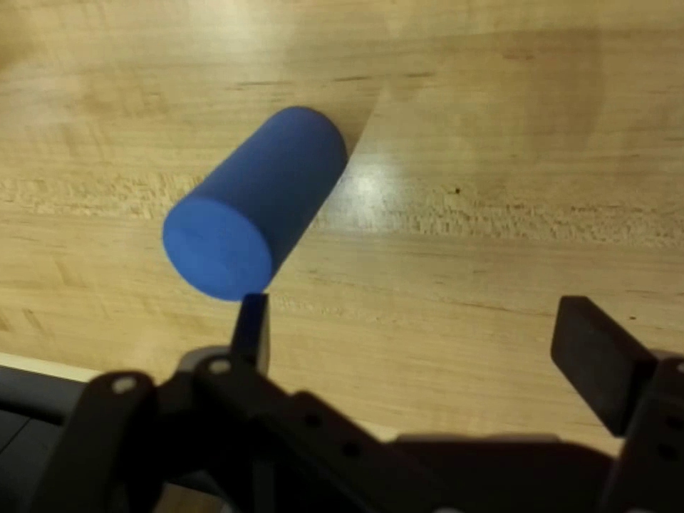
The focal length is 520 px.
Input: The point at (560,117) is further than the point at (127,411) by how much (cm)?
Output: 8.0
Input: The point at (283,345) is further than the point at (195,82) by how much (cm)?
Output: 7.1
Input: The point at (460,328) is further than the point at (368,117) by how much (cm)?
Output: 4.1
